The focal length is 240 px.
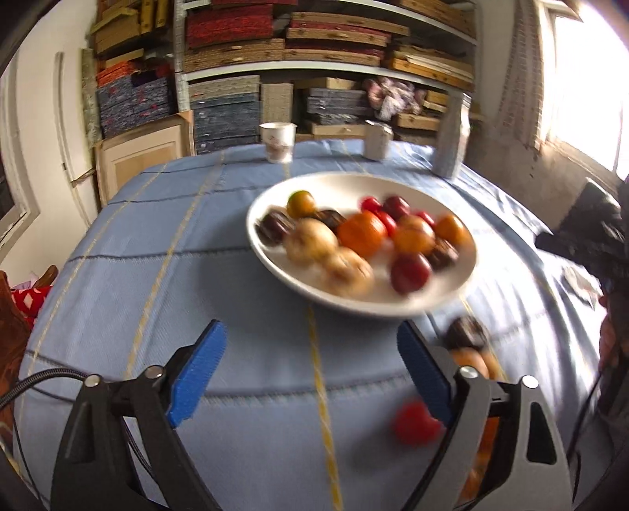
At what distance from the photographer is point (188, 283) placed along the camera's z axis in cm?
22.3

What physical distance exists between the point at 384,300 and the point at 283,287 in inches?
3.63

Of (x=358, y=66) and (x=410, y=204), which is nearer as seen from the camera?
(x=410, y=204)

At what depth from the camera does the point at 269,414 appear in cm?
13.5

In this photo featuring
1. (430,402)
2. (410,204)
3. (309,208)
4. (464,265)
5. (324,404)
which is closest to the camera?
(430,402)

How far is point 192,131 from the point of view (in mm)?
1058

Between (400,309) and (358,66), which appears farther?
(358,66)

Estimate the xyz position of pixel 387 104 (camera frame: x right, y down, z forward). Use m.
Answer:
(0.424, -0.851, 1.089)

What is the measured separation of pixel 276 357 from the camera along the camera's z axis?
169mm

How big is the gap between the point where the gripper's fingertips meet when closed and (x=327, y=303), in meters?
0.04

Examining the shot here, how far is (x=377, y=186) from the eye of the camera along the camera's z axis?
0.34 metres

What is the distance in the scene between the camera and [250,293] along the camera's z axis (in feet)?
0.71

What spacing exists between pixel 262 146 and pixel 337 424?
61.5cm

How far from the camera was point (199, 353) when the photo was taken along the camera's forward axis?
82 millimetres

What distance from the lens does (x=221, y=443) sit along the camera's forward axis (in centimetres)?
11.5

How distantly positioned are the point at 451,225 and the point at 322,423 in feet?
0.77

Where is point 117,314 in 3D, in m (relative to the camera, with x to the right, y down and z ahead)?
(-0.195, 0.056, 0.182)

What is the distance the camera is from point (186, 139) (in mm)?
1039

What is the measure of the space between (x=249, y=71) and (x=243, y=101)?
0.19 m

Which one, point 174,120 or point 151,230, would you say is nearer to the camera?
point 151,230

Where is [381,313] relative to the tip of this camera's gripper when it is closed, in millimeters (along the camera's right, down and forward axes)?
(48, 2, 27)

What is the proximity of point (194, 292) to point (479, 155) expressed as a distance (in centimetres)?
191.9

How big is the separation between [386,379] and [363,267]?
0.09 meters

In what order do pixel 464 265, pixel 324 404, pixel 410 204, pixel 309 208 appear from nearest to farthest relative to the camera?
pixel 324 404 → pixel 464 265 → pixel 309 208 → pixel 410 204

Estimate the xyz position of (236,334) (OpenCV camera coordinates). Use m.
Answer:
(-0.060, 0.061, 0.183)

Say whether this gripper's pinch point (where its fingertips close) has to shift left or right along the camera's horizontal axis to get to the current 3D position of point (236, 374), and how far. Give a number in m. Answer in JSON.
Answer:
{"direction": "left", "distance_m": 0.054}

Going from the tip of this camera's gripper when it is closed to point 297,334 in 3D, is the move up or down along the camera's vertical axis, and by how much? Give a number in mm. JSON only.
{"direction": "down", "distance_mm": 25}
